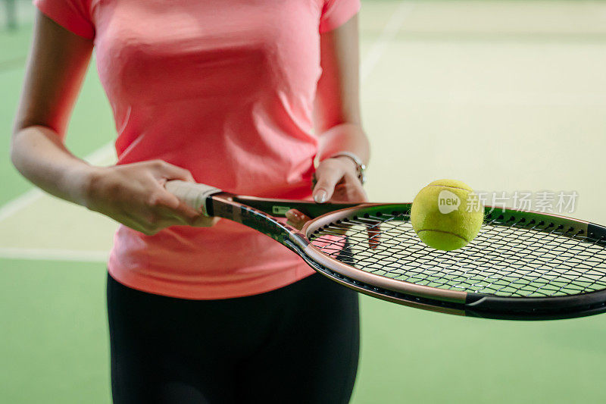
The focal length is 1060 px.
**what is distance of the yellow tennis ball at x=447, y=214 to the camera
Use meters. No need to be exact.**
Close to 0.97 meters.

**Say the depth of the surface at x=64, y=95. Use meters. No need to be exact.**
About 0.98 meters from the camera.

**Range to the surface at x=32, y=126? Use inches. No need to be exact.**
It's roughly 39 inches from the lens.

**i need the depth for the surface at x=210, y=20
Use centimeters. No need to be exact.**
92 centimeters from the camera.

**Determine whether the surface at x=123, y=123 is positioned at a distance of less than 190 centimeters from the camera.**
Yep.

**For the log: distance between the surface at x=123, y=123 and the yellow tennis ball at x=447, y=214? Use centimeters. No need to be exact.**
Around 30 centimeters, point to point.

